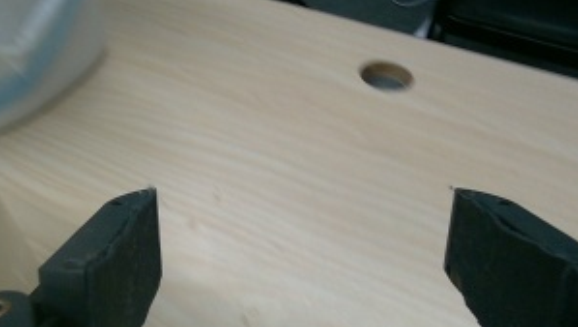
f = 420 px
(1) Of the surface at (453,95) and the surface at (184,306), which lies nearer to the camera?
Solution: surface at (184,306)
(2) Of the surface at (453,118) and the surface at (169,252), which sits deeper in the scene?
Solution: surface at (453,118)
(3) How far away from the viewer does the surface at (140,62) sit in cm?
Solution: 39.2
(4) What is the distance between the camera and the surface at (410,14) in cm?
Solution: 178.9
